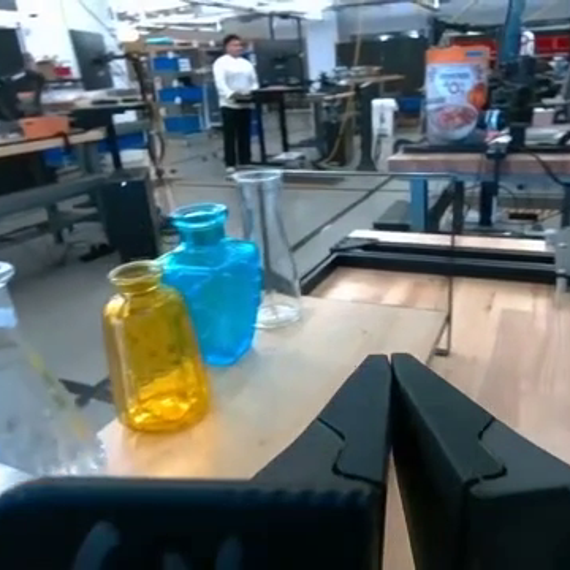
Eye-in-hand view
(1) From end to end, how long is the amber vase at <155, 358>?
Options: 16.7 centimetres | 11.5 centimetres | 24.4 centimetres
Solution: 11.5 centimetres
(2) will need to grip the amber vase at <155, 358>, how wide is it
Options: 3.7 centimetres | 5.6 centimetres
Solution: 5.6 centimetres
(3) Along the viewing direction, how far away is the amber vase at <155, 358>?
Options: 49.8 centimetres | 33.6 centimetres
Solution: 33.6 centimetres
